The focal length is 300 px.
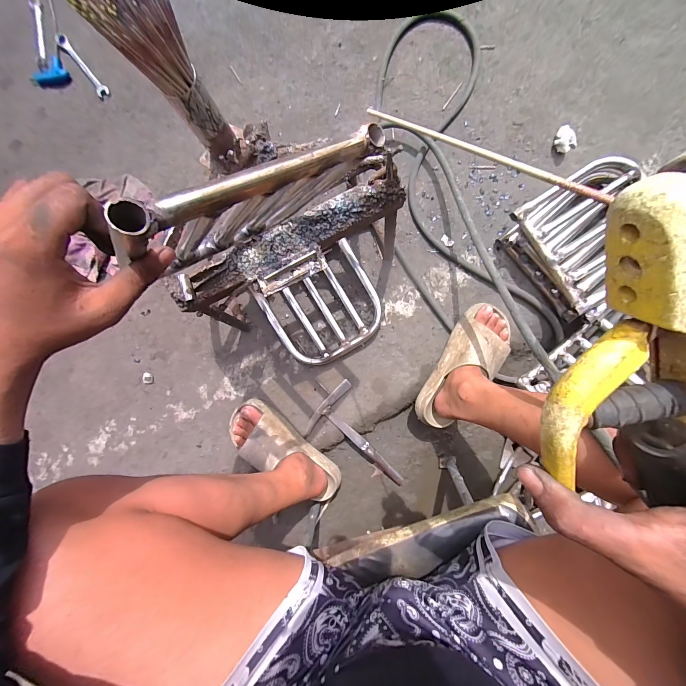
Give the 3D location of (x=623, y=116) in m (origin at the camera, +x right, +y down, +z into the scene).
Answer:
(0.618, -0.499, 0.664)

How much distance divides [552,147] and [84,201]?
0.865 metres

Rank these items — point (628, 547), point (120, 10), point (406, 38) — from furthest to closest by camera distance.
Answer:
point (406, 38)
point (120, 10)
point (628, 547)

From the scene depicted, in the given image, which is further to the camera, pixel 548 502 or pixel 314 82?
pixel 314 82

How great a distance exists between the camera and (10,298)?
187 mm

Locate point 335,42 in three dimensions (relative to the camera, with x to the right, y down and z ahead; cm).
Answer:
(-1.8, -69.3, 69.6)

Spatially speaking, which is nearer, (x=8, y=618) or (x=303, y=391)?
(x=8, y=618)

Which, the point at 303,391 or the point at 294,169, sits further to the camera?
the point at 303,391

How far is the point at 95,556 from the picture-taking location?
262 millimetres

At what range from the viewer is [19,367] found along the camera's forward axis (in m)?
0.209

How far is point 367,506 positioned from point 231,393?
0.447m

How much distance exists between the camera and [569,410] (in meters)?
0.140

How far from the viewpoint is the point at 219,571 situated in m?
0.324

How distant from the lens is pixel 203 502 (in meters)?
0.389

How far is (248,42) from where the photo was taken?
2.302 ft

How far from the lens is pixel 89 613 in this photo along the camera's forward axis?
0.827ft

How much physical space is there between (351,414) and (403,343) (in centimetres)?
21.0

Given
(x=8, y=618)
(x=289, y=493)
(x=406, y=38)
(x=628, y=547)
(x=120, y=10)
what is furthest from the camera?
(x=406, y=38)

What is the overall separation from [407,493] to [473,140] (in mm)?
860

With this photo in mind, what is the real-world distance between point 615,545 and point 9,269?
0.364 metres

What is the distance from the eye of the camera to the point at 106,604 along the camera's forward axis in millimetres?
259

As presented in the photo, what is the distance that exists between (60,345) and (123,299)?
55 millimetres

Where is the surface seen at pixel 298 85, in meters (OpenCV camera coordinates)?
(-0.104, -0.601, 0.704)
